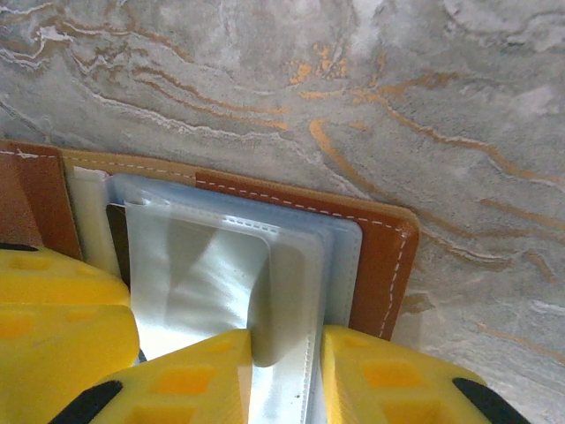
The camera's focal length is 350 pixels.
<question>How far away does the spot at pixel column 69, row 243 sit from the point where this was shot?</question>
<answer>About 113 mm</answer>
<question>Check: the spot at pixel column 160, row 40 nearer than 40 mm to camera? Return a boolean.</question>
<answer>False</answer>
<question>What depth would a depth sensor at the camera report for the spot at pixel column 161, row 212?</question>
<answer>About 92 mm</answer>
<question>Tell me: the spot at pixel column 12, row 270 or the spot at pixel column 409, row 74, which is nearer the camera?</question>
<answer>The spot at pixel column 409, row 74</answer>
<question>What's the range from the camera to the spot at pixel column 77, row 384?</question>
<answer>About 78 mm</answer>
